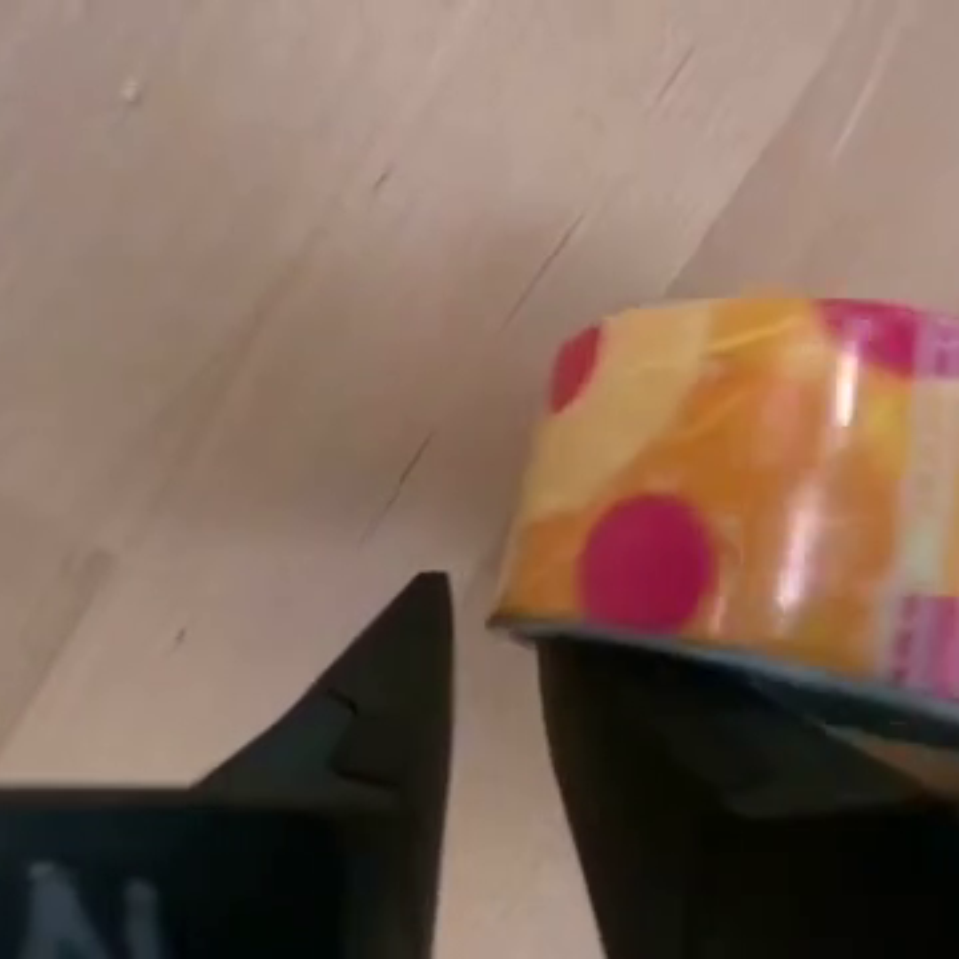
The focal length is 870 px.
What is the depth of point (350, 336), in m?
0.117
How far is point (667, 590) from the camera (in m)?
0.073
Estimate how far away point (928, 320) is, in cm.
7.3
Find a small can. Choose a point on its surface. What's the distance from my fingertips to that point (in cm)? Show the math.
Where the fingertips would meet: at (482, 626), depth ≈ 10.9 cm
Small can: at (827, 520), depth ≈ 7.0 cm
Forward = object depth − fingertip depth = 7.0 − 10.9 = -3.9 cm
Right of the fingertips ≈ 2.4 cm
Down from the fingertips ≈ -1.5 cm
Total distance = √(forward² + right² + down²) = √((-3.9)² + 2.4² + (-1.5)²) = 4.8 cm
